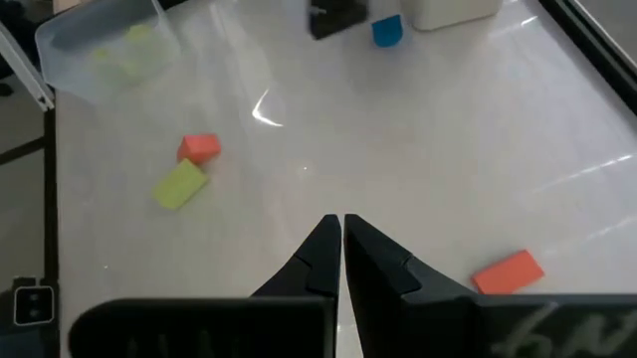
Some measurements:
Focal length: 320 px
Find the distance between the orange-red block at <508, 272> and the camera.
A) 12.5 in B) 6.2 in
A) 12.5 in
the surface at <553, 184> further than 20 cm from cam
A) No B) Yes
B) Yes
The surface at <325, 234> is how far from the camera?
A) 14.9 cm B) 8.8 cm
B) 8.8 cm
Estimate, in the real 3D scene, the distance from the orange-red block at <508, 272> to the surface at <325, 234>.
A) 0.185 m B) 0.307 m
B) 0.307 m
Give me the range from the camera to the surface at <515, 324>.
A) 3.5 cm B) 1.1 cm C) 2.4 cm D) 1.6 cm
A) 3.5 cm
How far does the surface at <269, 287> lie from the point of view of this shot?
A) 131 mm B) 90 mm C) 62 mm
C) 62 mm
